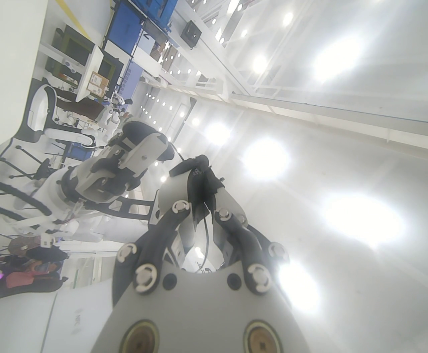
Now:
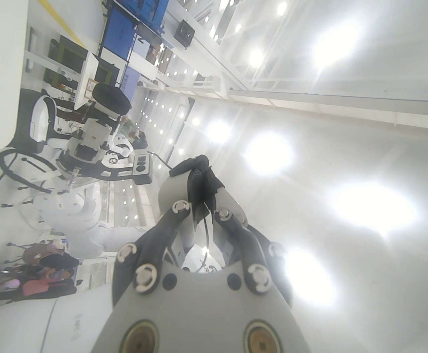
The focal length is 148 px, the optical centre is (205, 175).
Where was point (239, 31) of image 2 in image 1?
[245, 36]
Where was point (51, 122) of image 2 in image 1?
[50, 112]
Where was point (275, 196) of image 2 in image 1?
[269, 201]
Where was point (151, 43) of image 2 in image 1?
[157, 40]
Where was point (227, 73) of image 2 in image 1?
[230, 76]
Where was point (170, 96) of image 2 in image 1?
[171, 94]
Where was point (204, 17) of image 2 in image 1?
[211, 19]
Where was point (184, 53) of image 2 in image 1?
[189, 53]
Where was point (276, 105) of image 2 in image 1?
[276, 112]
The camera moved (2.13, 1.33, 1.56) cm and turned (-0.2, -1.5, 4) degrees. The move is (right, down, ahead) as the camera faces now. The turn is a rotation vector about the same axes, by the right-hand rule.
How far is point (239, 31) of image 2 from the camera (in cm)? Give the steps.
In image 1: (245, 36)
Lens distortion: small
Corrected for the turn = (245, 36) rotated by (0.2, 1.5, -4) degrees = (239, 31)
Parallax in x = 239 − 239 = 0 px, too small to triangulate
Depth by eye ≈ 515.2 cm
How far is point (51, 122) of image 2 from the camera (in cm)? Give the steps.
In image 1: (50, 112)
Lens distortion: small
Corrected for the turn = (50, 112) rotated by (0.2, 1.5, -4) degrees = (54, 124)
Parallax in x = 54 − 51 = 3 px, too small to triangulate
Depth by eye ≈ 183.9 cm
